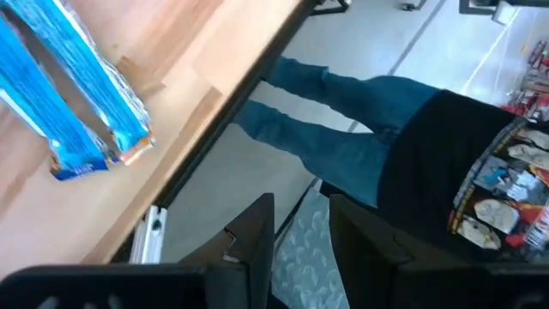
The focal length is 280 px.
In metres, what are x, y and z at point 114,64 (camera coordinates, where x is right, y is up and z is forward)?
(-0.117, 0.066, 0.198)

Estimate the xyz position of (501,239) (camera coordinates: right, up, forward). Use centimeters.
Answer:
(38.3, -13.9, 46.9)

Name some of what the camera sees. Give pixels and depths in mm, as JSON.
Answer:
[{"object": "silvery pale-blue wrapper", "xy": [302, 249], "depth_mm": 2047}]

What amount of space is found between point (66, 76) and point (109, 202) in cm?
11.1

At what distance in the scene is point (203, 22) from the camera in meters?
0.226

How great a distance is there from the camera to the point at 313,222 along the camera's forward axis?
2025 millimetres

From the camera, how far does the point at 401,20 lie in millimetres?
1908

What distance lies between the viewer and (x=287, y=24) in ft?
0.923

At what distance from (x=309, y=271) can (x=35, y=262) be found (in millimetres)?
1956

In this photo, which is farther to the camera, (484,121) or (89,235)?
(484,121)

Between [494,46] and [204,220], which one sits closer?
[204,220]

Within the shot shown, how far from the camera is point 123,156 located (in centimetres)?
21.4

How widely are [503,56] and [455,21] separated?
6.666 feet

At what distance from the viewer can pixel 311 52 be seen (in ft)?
4.963

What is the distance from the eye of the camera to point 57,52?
0.518 feet

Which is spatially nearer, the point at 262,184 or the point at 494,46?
the point at 262,184

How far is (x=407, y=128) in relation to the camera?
0.636 meters

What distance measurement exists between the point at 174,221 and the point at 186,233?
0.436ft
